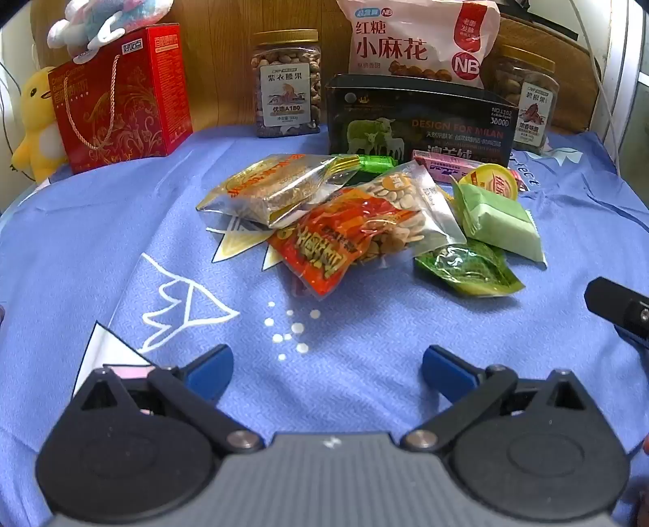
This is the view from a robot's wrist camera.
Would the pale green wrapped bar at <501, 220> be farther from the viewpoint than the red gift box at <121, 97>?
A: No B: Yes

A: No

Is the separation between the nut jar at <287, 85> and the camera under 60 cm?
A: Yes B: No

A: Yes

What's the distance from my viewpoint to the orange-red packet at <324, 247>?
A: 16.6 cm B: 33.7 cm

A: 16.6 cm

